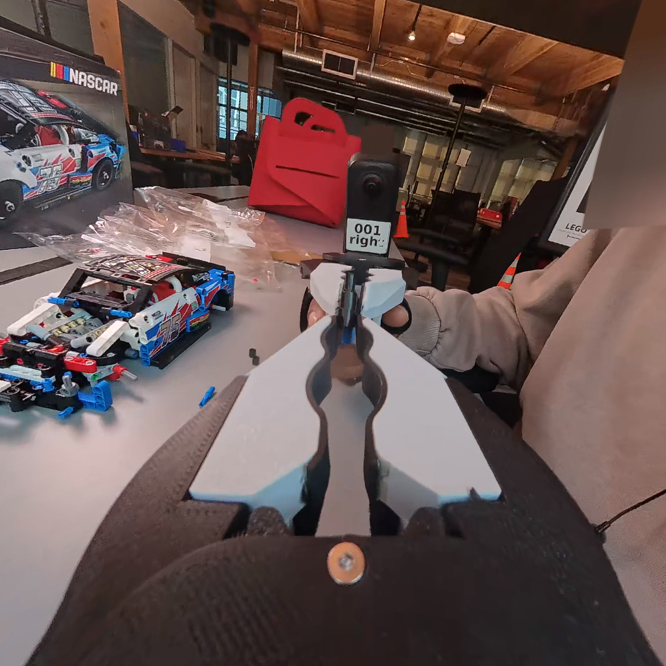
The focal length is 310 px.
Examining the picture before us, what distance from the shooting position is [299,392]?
0.294ft

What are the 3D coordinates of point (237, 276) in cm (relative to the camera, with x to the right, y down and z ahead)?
(-15.2, -9.1, 52.3)

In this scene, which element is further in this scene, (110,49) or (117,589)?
(110,49)

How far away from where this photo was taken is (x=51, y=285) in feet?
1.367

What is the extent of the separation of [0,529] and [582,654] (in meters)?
0.250

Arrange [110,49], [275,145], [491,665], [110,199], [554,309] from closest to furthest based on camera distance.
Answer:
[491,665], [554,309], [110,199], [275,145], [110,49]

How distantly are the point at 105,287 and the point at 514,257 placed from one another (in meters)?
1.207

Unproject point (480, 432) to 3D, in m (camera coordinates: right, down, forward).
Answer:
(0.037, 0.025, 0.075)

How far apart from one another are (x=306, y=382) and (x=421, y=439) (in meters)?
0.037

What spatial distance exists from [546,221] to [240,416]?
2.795 ft

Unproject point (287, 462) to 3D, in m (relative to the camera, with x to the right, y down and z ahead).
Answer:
(-0.010, 0.029, 0.069)

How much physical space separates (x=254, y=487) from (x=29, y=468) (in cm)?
22.4

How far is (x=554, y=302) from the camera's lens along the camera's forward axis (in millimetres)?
345

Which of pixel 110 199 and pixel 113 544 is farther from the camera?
pixel 110 199

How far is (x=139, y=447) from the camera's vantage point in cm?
22.6

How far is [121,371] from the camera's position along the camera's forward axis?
0.884 feet

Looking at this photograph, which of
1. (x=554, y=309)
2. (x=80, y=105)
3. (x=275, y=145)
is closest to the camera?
(x=554, y=309)

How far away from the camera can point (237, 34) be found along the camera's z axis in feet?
11.972

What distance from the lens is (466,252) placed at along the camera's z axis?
4262mm

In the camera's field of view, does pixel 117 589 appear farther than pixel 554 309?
No

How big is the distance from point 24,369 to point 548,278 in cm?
50.6

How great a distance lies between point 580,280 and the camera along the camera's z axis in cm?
32.4

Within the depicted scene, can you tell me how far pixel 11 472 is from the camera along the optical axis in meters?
0.196
